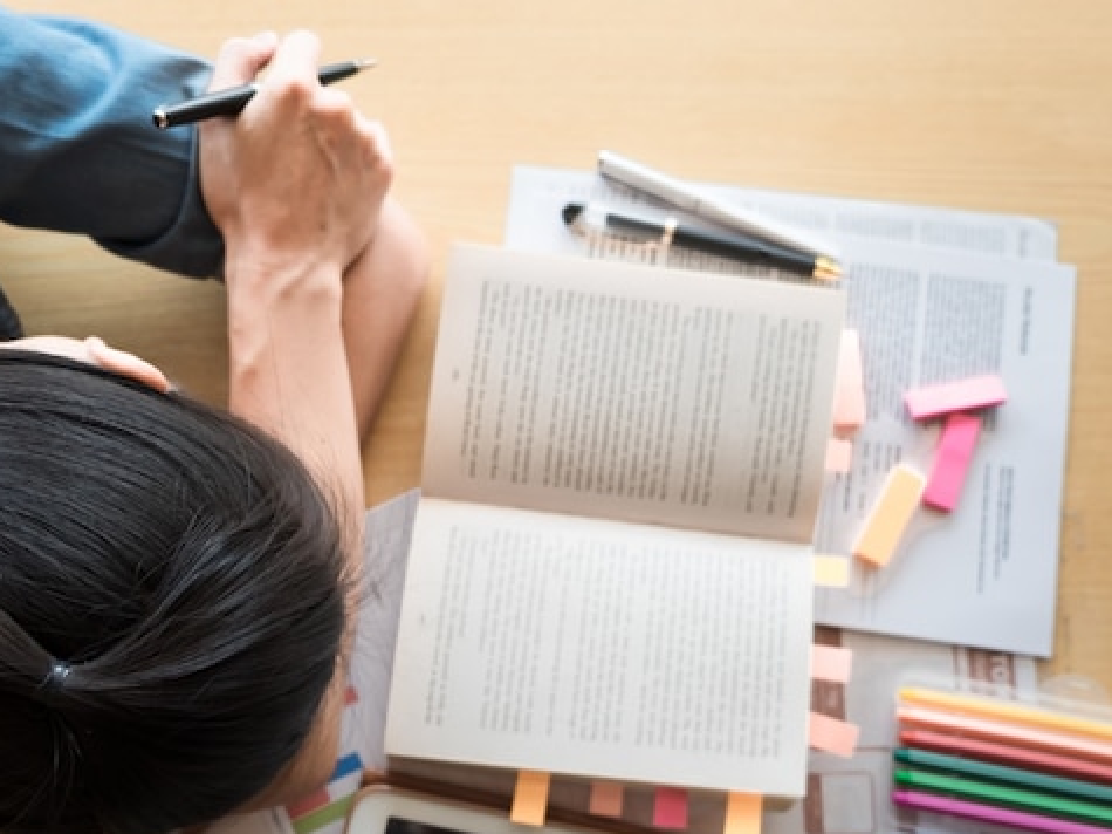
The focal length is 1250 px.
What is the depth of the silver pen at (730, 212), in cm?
71.9
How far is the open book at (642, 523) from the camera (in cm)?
67.4
